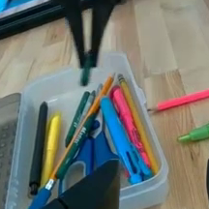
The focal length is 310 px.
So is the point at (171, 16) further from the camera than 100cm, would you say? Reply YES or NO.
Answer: NO
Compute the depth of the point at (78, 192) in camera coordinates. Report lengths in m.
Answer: about 0.079m
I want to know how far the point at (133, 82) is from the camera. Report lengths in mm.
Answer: about 332mm
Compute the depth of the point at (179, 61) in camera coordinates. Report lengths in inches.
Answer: about 15.3in
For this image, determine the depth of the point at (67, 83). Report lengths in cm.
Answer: about 40.4cm
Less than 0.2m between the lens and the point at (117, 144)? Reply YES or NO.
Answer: NO
